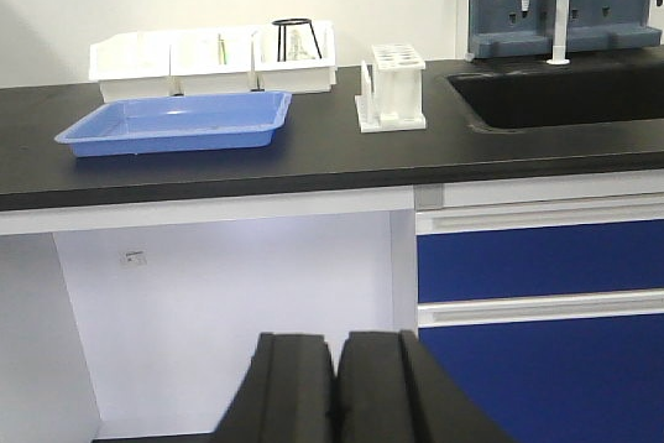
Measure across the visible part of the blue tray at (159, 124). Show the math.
Actual size ≈ 33.5 cm
Edge pixels: (64, 130), (285, 117)
Size in pixels = sqrt((285 - 64)^2 + (130 - 117)^2) = 221 px
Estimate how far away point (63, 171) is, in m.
0.855
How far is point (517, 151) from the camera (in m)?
0.795
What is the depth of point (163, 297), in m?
1.253
